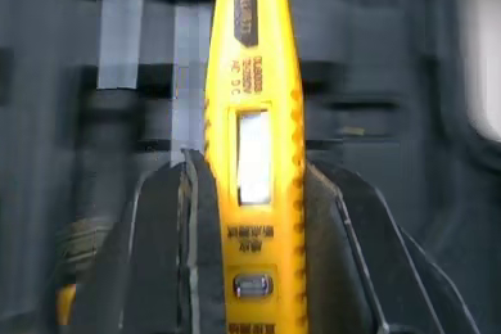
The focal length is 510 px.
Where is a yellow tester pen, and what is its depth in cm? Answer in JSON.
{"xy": [254, 138], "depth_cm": 8.7}
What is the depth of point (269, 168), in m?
0.085
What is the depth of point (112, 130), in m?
0.206
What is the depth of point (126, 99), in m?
0.208
